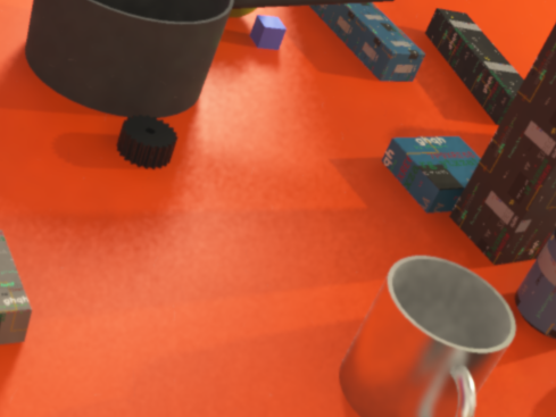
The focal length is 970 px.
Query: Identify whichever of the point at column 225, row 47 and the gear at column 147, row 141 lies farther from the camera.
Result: the point at column 225, row 47
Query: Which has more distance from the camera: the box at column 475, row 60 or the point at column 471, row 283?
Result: the box at column 475, row 60
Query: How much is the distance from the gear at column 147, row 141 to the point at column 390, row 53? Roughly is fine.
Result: 355 millimetres
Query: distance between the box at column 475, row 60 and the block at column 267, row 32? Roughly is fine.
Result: 245 millimetres
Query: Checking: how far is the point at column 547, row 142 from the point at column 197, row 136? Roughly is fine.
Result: 288 millimetres
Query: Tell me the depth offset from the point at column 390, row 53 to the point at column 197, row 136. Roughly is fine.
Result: -185 millimetres
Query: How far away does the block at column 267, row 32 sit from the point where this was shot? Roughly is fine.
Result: 997 millimetres
